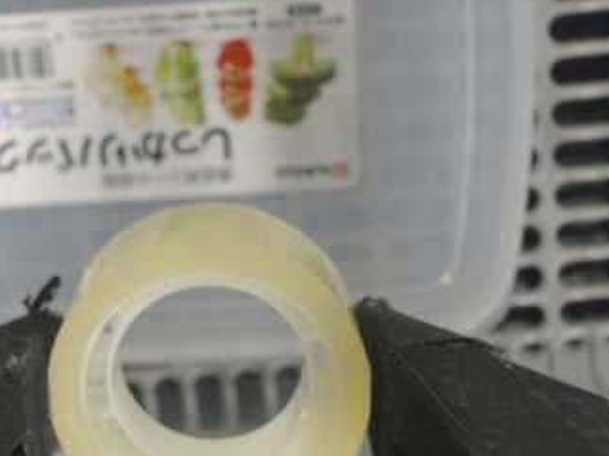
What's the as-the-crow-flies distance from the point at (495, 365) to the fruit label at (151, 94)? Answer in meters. Roughly 0.221 m.
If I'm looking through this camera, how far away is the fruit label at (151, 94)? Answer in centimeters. It's roughly 33.6 cm from the lens.
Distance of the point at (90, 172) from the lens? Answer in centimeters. Roughly 34.1 cm from the viewpoint.
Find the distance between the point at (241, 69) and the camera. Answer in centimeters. I'd estimate 33.5 cm.
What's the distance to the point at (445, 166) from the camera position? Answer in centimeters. Close to 34.4 cm.
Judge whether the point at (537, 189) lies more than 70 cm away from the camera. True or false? False.
